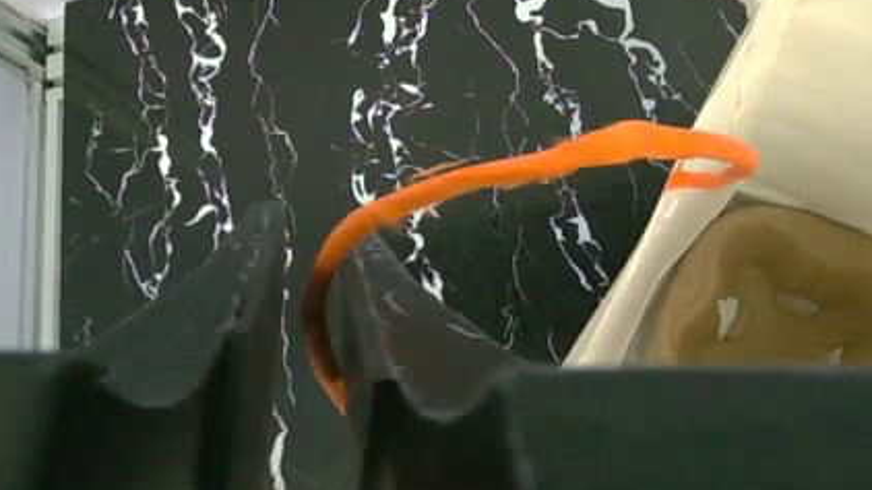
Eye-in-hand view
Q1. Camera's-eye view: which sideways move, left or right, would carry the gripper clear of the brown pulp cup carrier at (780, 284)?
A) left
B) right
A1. A)

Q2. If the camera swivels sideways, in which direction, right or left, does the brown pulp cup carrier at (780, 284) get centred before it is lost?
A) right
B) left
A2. A)

